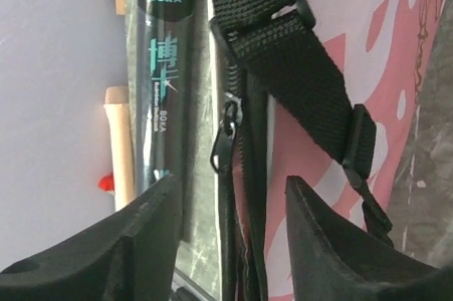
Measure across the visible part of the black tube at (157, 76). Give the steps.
Real span: about 6.5 cm
Edges: (136, 76), (190, 77)
Span in the image = sqrt((190 - 136)^2 + (77 - 76)^2) = 54 px
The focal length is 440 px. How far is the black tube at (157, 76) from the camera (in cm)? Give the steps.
Depth = focal length * real span / span in the image = 440 * 6.5 / 54 = 53.0 cm
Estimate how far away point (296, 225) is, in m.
0.108
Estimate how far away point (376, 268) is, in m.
0.071
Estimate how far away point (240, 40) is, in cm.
11.3
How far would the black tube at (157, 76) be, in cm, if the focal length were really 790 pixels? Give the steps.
Depth = focal length * real span / span in the image = 790 * 6.5 / 54 = 95.1 cm
